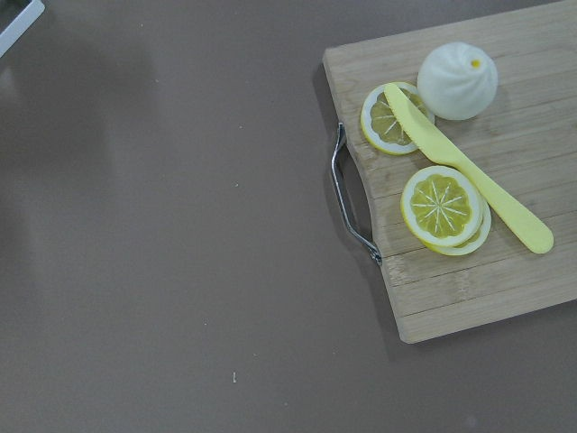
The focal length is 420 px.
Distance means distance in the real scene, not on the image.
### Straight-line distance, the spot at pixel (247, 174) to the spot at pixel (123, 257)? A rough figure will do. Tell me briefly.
My estimate is 11 centimeters.

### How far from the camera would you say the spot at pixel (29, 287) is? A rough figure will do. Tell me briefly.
31 centimeters, roughly.

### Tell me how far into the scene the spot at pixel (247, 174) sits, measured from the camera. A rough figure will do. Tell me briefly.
33 centimeters from the camera.

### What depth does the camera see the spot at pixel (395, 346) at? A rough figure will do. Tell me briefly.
It's about 31 centimeters away.

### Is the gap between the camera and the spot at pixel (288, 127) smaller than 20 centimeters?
no

